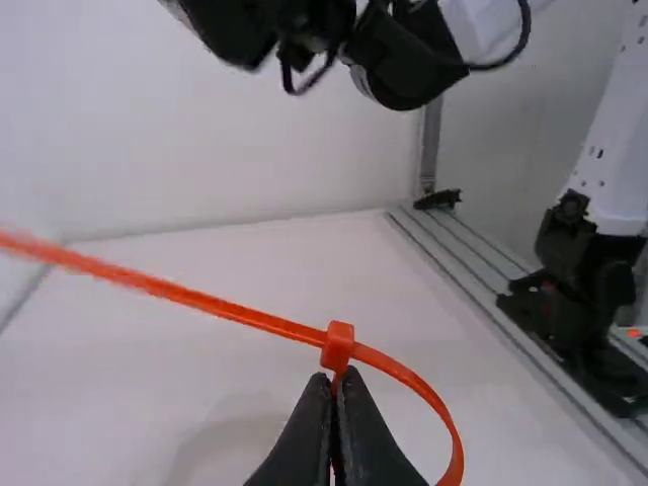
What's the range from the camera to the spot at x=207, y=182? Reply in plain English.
The distance between the lens and the spot at x=207, y=182 is 850 mm.
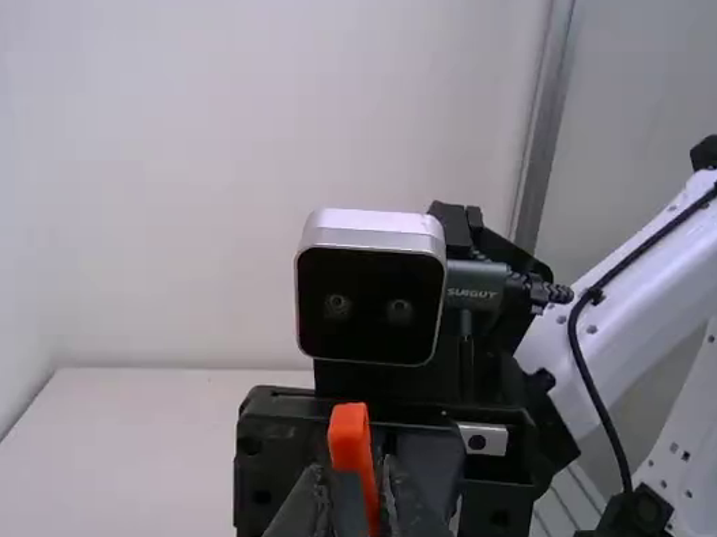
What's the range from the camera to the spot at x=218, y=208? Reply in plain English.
The distance between the lens and the spot at x=218, y=208 is 864 mm.
